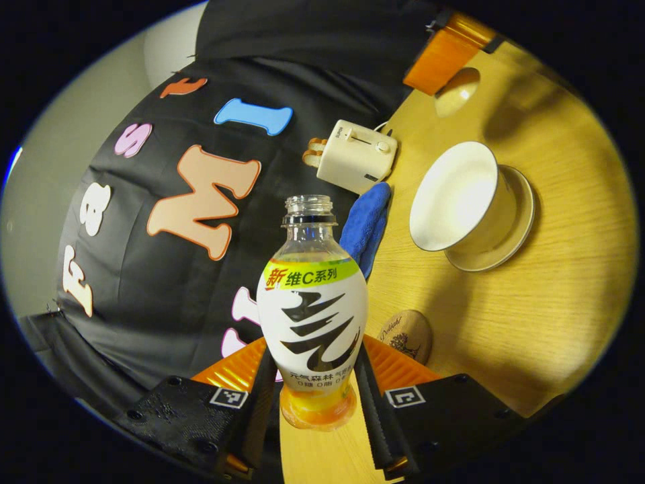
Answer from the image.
Input: Camera-to-point (312, 409) range? No need to be exact.
Output: 96 mm
Input: Find the distance between point (402, 254) and point (312, 409). No need to be exact.
Output: 237 mm
Input: Depth comparison between point (402, 254) and point (182, 177): which is farther?
Output: Point (182, 177)
Input: Camera-to-point (376, 351) range? No need to be exact.
Output: 103 mm
Input: If you measured straight from point (203, 310) to point (287, 390) with a ruler, what would you get? No need to be exact.
Output: 591 mm
Input: How much distance separates the camera from point (203, 310)? No need to be exact.
Output: 562 mm
Input: Tell me how far into the scene point (289, 106) sits, measured from the camera. No need to be exact.
Output: 642 mm
Input: how far is point (182, 177) from point (289, 106) in real life
No need to be exact.
Output: 488 mm
